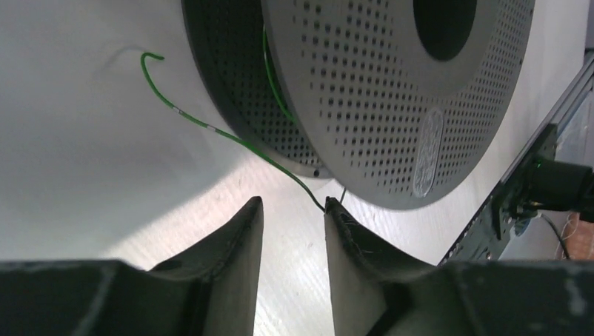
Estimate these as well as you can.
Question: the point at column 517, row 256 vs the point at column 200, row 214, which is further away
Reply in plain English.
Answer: Comparing how far the point at column 517, row 256 and the point at column 200, row 214 are from the camera, the farther is the point at column 517, row 256.

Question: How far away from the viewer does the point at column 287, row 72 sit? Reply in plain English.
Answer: The z-distance from the camera to the point at column 287, row 72 is 0.094 metres.

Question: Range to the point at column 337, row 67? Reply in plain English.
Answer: The z-distance from the camera to the point at column 337, row 67 is 0.107 metres.

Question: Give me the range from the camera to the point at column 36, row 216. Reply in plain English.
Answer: The camera sees the point at column 36, row 216 at a depth of 0.119 metres.

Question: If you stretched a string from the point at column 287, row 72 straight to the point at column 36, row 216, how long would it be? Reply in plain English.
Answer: The real-world distance between the point at column 287, row 72 and the point at column 36, row 216 is approximately 0.110 metres.

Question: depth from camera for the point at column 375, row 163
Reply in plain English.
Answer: In this image, the depth of the point at column 375, row 163 is roughly 0.132 metres.

